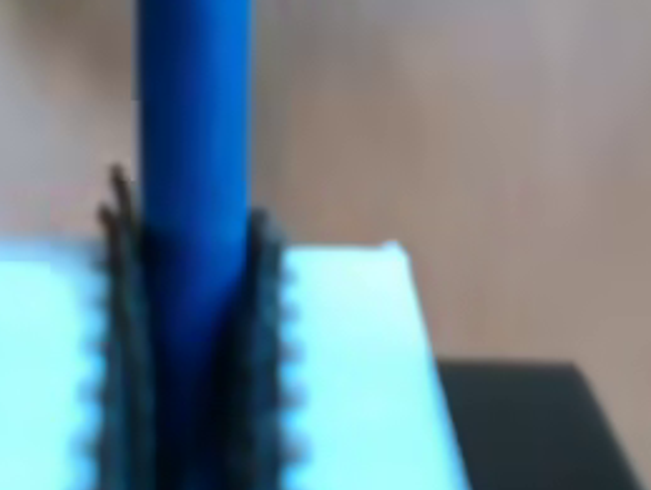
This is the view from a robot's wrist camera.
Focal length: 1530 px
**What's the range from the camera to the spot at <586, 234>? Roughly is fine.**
22 centimetres

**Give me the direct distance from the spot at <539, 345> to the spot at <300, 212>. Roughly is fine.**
4 centimetres

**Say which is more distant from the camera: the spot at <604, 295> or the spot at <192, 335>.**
The spot at <604, 295>

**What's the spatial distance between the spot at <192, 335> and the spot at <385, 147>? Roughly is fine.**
11 centimetres

